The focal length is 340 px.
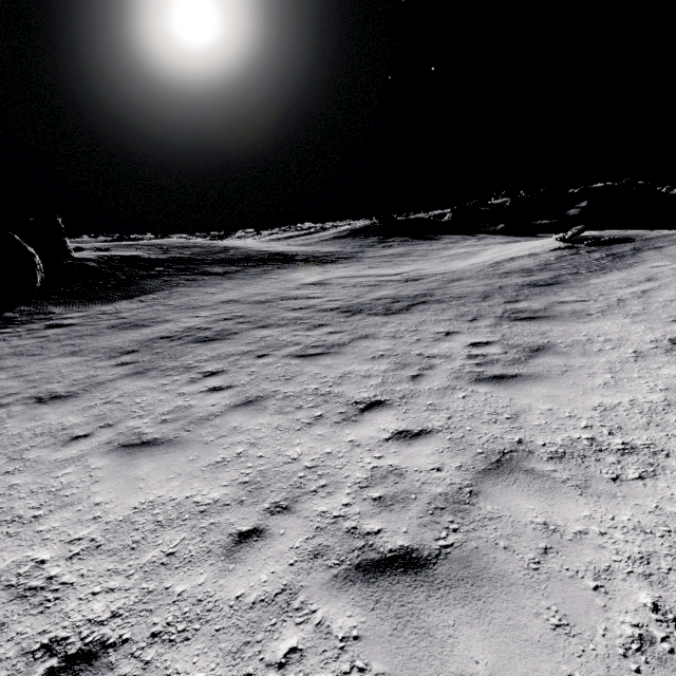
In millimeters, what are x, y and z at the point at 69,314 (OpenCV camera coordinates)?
(-12632, -1117, 15883)

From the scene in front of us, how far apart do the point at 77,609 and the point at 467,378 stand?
18.6 feet

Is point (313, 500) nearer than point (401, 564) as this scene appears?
No

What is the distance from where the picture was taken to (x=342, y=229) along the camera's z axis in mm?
48250

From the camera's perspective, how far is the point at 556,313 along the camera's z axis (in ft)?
30.3

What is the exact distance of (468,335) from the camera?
328 inches

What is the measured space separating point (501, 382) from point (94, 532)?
230 inches

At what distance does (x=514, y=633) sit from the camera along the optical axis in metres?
2.14

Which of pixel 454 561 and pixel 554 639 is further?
pixel 454 561

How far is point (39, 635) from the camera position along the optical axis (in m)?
2.46

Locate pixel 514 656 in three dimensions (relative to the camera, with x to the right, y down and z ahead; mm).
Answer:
(1061, 1910, 2027)

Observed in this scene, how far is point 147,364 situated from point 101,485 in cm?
528

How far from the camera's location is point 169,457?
15.2 ft

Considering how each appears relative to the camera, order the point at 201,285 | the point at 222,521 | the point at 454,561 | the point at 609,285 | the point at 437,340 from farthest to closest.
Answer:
the point at 201,285
the point at 609,285
the point at 437,340
the point at 222,521
the point at 454,561

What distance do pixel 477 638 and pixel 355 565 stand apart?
3.13 ft

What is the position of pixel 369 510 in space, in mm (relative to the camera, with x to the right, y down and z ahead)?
(303, 1679, 3285)

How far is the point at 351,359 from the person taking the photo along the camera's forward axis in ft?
25.1

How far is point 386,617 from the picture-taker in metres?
2.33

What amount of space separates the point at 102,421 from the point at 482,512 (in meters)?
6.19

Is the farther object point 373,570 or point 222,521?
point 222,521

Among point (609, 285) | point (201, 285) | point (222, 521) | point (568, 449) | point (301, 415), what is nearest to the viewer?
point (222, 521)

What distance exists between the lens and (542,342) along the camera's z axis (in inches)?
286

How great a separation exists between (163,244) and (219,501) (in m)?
34.1
